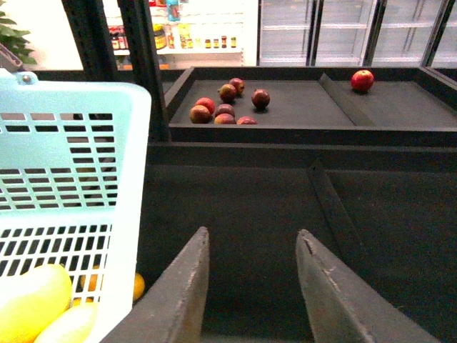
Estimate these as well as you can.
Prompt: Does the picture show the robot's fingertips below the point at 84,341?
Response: no

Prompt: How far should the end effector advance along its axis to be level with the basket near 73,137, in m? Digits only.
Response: 0.244

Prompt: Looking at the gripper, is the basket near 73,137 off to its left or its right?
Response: left

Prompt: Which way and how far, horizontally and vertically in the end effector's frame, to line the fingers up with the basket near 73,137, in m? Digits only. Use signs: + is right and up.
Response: -0.197, -0.063

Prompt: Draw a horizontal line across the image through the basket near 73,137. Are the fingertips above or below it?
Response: below

